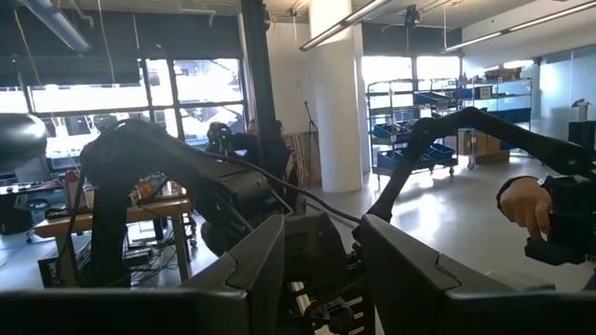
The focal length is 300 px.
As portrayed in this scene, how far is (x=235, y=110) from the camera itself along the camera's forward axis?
466.5 centimetres

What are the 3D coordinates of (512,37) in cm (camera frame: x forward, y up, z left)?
(516.0, 229.8, -368.2)

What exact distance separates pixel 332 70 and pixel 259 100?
4.185 m

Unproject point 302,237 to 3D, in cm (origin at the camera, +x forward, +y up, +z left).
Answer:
(29.2, -6.5, -0.2)

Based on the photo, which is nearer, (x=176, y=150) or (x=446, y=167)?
(x=176, y=150)

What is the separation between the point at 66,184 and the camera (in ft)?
5.723

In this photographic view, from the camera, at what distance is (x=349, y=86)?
14.894 ft

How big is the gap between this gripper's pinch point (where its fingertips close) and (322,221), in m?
0.202

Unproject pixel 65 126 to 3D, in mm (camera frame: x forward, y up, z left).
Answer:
(3790, 563, 2977)

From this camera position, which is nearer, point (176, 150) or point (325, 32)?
point (176, 150)

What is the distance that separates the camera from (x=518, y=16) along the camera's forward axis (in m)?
4.957

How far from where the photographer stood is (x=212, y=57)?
4.582m

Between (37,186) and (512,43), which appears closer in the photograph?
(37,186)

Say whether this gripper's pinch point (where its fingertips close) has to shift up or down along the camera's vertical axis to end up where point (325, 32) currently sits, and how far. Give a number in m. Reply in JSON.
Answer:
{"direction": "up", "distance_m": 1.976}

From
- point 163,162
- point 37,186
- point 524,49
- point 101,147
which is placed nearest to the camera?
point 163,162

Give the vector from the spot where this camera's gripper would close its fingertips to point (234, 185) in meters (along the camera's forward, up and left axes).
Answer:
(0.212, 0.003, 0.080)

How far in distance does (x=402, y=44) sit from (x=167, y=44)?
152.19 inches

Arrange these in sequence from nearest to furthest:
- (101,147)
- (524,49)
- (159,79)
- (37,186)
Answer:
(101,147) < (37,186) < (159,79) < (524,49)

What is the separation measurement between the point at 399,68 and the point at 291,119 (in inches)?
82.82

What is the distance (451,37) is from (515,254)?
4653 mm

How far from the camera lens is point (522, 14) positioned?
16.107ft

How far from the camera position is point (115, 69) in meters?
4.004

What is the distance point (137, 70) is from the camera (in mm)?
4116

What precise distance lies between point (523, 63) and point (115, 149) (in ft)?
21.342

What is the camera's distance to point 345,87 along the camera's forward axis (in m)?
4.547

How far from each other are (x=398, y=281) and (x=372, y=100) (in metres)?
5.136

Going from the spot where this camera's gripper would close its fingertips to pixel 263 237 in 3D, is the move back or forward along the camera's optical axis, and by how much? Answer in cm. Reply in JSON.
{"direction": "back", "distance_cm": 2.7}
